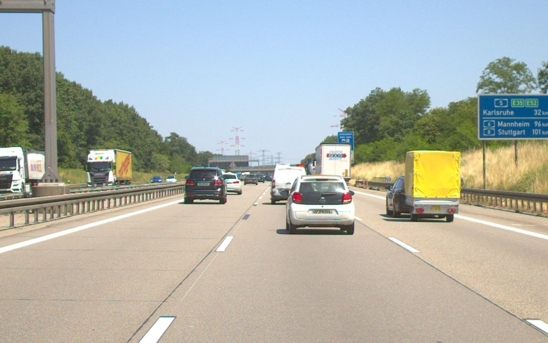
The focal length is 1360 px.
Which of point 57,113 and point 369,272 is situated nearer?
point 369,272

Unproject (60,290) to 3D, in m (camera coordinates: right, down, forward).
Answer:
(-2.57, 1.43, 16.43)

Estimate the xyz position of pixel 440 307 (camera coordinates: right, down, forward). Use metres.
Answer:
(1.84, 1.49, 14.99)

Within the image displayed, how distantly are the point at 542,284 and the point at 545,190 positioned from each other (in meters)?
44.6

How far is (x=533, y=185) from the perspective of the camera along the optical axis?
64.3 m

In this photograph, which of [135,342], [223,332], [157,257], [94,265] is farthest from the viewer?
[157,257]

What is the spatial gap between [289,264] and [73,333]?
9.45 m

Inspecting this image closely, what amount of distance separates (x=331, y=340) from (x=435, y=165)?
30019 mm

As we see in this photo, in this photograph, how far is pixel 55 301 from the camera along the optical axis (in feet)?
49.5

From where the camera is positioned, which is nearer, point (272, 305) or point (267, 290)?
point (272, 305)

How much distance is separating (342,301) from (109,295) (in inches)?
108

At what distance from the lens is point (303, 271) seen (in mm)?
20039

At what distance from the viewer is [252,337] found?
39.6 feet

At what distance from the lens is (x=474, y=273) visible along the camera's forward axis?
1994 cm

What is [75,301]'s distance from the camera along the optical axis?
596 inches

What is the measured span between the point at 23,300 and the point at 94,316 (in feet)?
5.96

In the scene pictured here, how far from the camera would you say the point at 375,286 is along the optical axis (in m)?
17.6

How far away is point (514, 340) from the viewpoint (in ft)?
39.5

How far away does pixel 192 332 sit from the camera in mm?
12553

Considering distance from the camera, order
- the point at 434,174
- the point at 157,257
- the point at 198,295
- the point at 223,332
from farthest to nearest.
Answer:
the point at 434,174, the point at 157,257, the point at 198,295, the point at 223,332

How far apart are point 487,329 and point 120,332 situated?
3.49 meters

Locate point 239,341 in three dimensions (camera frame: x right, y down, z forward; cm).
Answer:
(-30, 147, 1182)

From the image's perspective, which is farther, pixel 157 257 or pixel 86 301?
pixel 157 257
